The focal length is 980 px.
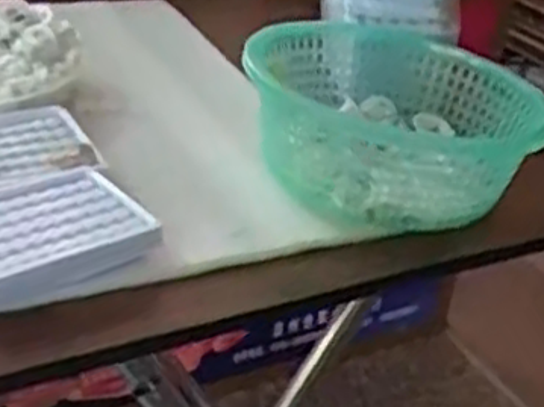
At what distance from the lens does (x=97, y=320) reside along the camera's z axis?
0.623 metres

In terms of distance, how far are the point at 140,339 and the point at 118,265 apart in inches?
2.30

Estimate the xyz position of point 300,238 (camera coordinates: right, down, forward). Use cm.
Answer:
(2.1, 2.5, 69.9)

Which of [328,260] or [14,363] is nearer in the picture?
[14,363]

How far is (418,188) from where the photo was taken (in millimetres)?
692

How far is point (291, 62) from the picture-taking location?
2.698 feet

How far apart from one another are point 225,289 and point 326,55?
0.279 m

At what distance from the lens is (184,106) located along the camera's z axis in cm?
121.8

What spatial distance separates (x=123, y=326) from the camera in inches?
24.26

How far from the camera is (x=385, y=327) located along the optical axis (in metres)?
1.779

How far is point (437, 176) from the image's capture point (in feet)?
2.229

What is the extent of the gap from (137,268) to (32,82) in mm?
233

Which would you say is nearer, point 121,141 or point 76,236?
point 76,236

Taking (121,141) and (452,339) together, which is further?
(452,339)

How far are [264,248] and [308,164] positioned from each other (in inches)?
4.43

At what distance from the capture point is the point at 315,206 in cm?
71.1

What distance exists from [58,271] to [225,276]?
0.111 meters

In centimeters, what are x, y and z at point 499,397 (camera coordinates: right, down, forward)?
(38.4, 32.8, 163.0)

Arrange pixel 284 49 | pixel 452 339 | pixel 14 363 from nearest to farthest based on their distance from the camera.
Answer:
pixel 14 363
pixel 284 49
pixel 452 339

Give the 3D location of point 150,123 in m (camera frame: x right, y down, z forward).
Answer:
(-0.107, -0.071, 0.871)

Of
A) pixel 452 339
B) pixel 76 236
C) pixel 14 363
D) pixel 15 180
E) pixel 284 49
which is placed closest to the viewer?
pixel 14 363

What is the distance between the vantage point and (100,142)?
855mm

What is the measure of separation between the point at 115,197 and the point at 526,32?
1.840 m
